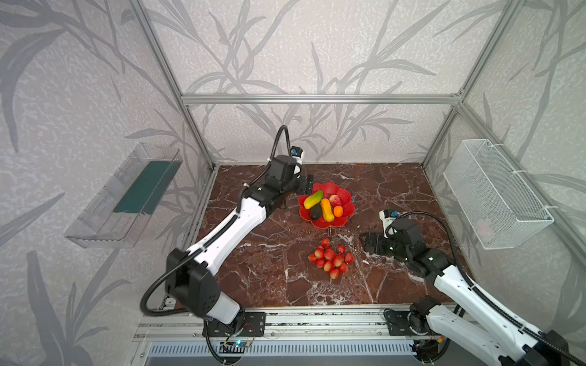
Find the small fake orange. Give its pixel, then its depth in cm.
(338, 211), 99.8 cm
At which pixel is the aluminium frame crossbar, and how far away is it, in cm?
(418, 98), 98.7 cm
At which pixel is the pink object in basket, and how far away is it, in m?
(485, 231), 0.746 m
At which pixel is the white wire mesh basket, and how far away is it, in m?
(498, 218), 0.782 m
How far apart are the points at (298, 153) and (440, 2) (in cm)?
68.2
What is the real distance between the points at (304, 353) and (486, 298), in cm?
54.1
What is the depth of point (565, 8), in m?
0.598
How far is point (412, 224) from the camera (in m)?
0.611
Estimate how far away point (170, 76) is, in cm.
87.1
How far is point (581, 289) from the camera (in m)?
0.570
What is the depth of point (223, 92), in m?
0.957
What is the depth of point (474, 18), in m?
0.767
